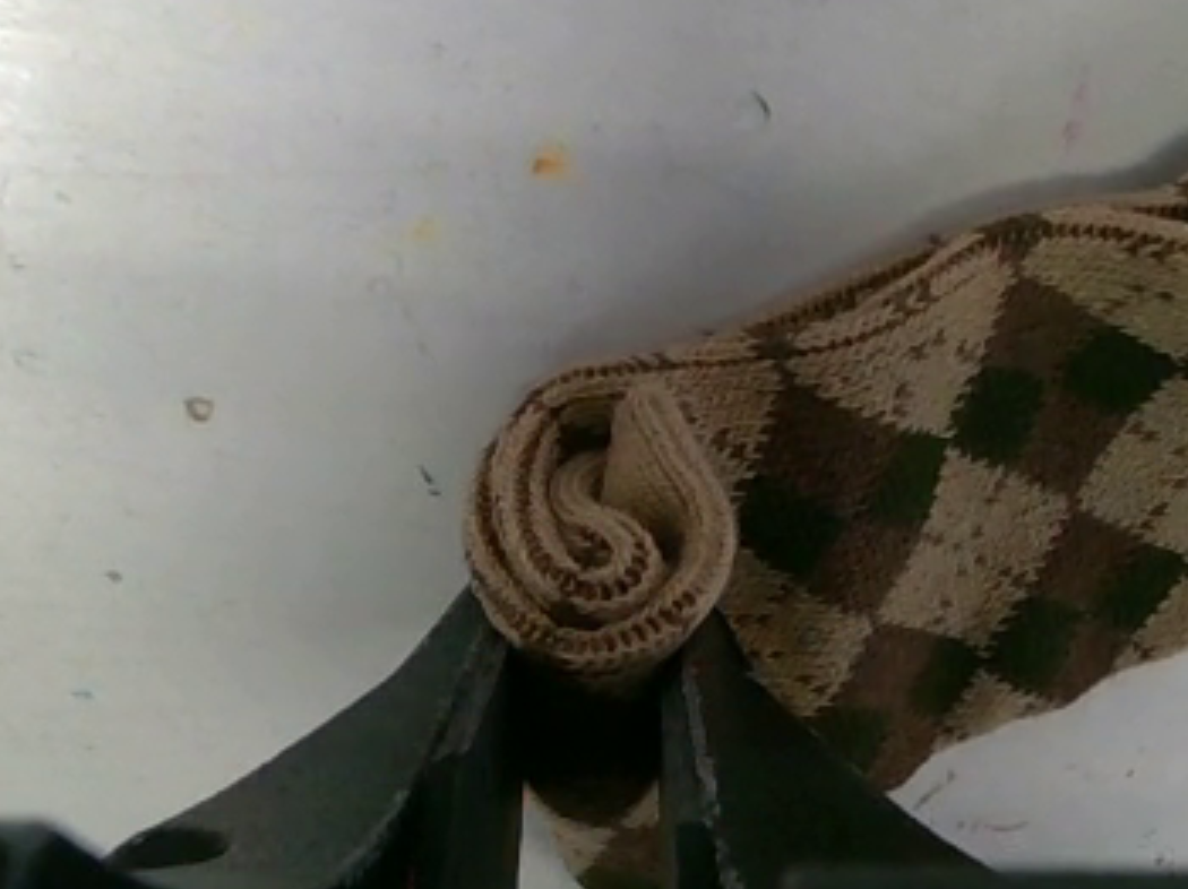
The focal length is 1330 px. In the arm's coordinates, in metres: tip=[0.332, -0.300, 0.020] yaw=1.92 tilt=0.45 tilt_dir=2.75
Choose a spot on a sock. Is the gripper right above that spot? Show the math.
Sock: at (1070, 446)
Going straight down, the gripper lands at: (600, 604)
Offset right in the image ≈ 0.057 m
Offset up in the image ≈ 0.011 m
Image right, in the arm's axes = (cos(yaw), sin(yaw)) = (cos(1.92), sin(1.92)) = (-0.342, 0.940)
Image up, in the arm's axes = (-sin(yaw), cos(yaw)) = (-0.940, -0.342)
Move = offset right × image right + offset up × image up = 0.057 × (-0.342, 0.940) + 0.011 × (-0.940, -0.342) = (-0.030, 0.050) m
New position = tip + move = (0.332, -0.300) + (-0.030, 0.050) = (0.302, -0.250) m
Length of the move = √((-0.030)² + 0.050²) = 0.058 m
Lined up (within 0.02 m)? 0.058 ≥ 0.02, so no
